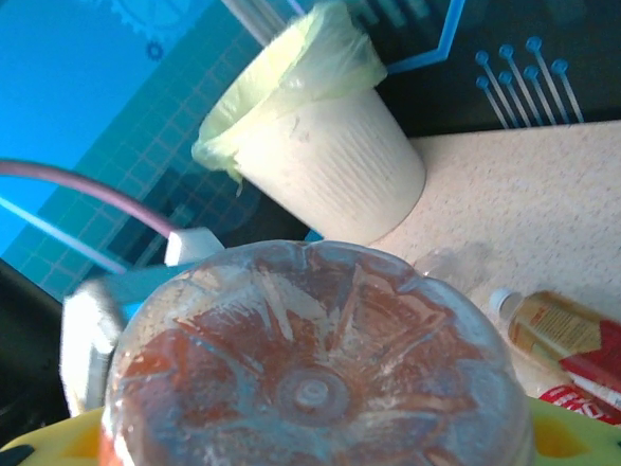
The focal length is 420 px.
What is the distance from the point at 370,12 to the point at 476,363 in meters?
0.657

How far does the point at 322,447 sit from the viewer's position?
0.053 m

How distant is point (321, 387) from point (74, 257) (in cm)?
70.2

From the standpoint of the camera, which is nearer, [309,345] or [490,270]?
[309,345]

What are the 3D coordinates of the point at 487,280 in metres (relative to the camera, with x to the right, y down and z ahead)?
(0.215, 0.057, 0.499)

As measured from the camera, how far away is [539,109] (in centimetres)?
58.2

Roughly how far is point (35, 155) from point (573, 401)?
72.4cm

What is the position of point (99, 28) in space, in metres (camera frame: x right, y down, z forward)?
(-0.322, -0.313, 0.639)

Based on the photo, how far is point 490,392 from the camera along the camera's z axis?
59 millimetres

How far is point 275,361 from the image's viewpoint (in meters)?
0.064

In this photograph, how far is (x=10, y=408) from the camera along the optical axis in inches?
6.44

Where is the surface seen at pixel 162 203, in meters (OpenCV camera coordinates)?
(-0.255, -0.050, 0.718)

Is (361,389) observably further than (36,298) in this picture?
No

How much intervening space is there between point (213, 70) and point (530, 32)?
1.635 ft

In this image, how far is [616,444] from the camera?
0.060m

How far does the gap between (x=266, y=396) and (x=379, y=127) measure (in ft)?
1.928

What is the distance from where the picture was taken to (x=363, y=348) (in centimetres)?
6.6

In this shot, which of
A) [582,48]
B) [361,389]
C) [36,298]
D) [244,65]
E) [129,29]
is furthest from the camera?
[244,65]

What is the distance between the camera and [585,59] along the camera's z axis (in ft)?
1.587

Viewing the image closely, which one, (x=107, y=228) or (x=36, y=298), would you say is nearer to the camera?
(x=36, y=298)

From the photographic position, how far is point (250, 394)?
2.35 inches

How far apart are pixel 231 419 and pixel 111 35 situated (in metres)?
0.740

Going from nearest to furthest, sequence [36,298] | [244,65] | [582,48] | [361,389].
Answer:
[361,389] → [36,298] → [582,48] → [244,65]
